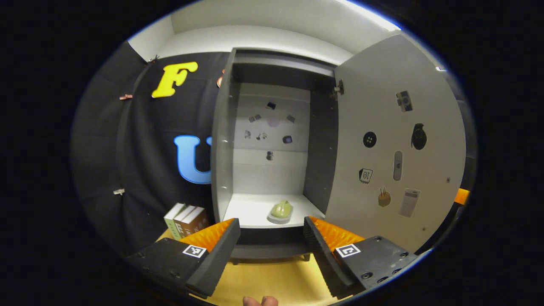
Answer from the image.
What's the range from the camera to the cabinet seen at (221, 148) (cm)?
approx. 37.6 cm
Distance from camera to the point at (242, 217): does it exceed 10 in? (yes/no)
yes
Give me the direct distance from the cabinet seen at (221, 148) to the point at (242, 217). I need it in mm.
approx. 268 mm
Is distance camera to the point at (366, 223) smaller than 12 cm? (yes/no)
no
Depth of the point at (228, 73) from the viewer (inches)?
approx. 12.3 in
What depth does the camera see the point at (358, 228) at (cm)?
approx. 24.7 cm
